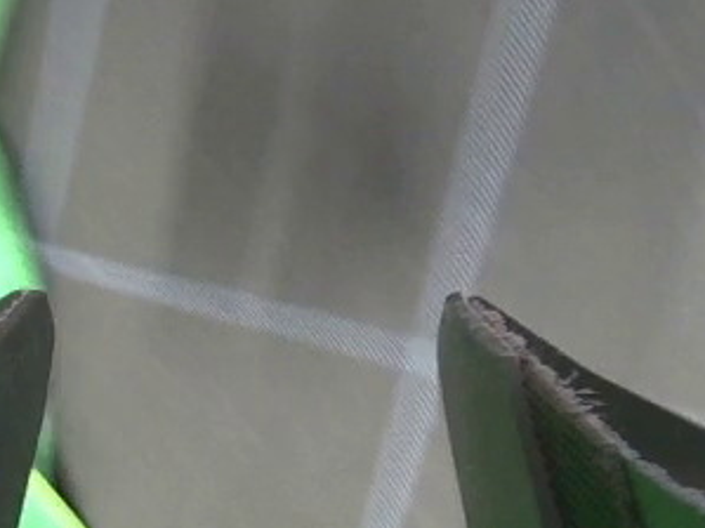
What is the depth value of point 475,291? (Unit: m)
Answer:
Approximately 0.236m.
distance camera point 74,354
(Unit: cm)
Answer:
The depth is 25.0cm.
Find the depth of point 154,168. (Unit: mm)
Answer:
237mm from the camera.
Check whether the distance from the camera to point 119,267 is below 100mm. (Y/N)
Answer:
N.
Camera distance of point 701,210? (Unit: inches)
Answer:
The depth is 9.0in.
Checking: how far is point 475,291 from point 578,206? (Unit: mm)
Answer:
Approximately 33mm.
